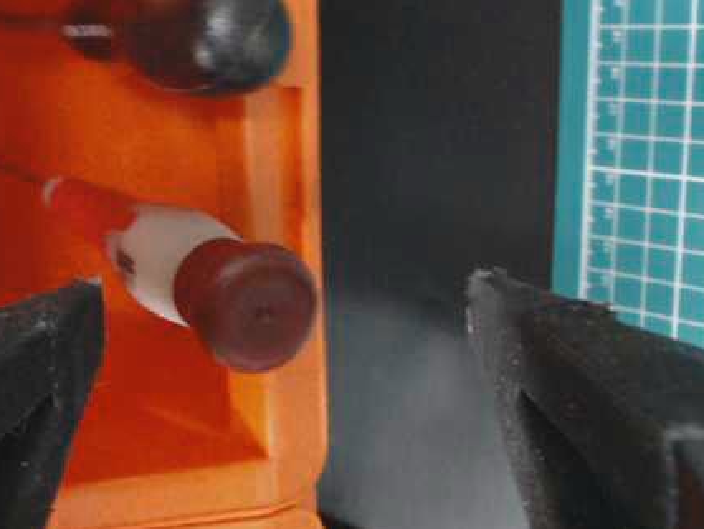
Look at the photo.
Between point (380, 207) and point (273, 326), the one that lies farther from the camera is point (380, 207).
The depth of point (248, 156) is 0.180 m.
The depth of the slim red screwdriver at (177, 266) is 0.162 m.
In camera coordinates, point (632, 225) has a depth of 0.301 m.
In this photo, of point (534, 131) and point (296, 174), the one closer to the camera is point (296, 174).
